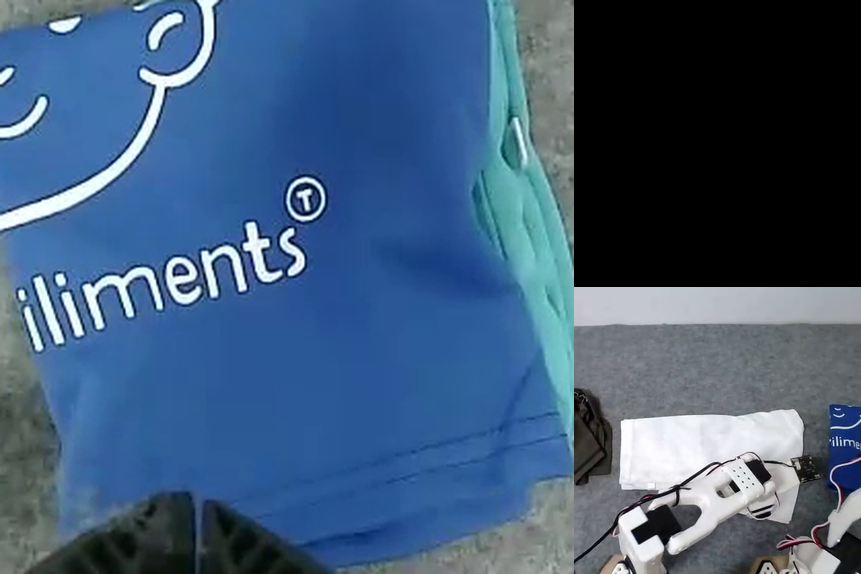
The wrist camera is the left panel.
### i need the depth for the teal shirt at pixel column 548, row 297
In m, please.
0.282 metres

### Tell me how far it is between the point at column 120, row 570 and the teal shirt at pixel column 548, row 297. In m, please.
0.198 metres

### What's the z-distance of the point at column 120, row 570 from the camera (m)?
0.113 metres

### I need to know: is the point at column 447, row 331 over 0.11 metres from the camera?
yes

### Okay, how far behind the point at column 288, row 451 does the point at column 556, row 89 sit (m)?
0.060 metres

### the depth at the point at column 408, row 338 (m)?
0.265 metres

